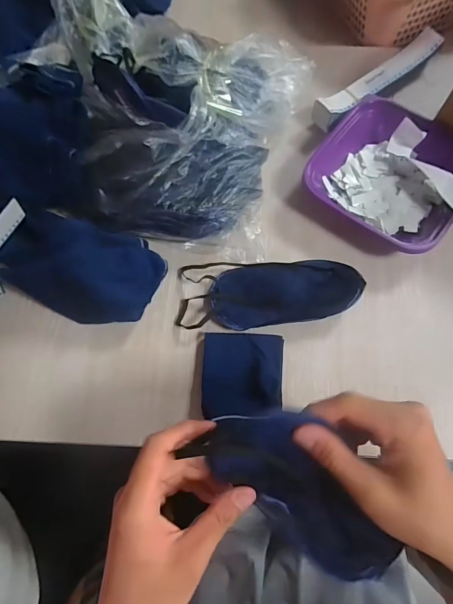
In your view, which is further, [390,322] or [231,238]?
[231,238]

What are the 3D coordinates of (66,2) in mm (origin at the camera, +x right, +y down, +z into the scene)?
(-201, -375, 489)

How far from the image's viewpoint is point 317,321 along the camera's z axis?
0.408m

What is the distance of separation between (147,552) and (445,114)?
568 millimetres

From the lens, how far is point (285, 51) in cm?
49.2

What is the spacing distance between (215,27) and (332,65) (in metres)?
0.225

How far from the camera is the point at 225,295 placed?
41.0cm

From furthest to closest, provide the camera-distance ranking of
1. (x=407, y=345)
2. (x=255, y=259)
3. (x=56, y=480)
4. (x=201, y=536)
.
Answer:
(x=56, y=480) > (x=255, y=259) > (x=407, y=345) > (x=201, y=536)

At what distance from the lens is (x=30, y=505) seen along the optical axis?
55.6cm

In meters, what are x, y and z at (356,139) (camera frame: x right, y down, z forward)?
(0.176, -0.217, 0.482)

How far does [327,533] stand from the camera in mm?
252

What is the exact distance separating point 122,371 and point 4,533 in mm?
322

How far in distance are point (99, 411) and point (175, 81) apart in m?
0.394

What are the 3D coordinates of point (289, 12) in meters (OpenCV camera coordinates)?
(0.115, -0.515, 0.668)

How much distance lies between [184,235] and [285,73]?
0.272 metres

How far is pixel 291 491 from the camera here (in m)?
0.252

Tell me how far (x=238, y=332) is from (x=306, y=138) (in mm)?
307

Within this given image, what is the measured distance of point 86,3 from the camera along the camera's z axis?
0.483 metres

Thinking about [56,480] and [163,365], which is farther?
[56,480]

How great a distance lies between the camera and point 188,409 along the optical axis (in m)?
0.381

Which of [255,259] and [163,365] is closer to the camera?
[163,365]

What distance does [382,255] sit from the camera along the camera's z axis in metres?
0.429

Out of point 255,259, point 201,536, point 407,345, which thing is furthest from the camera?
point 255,259
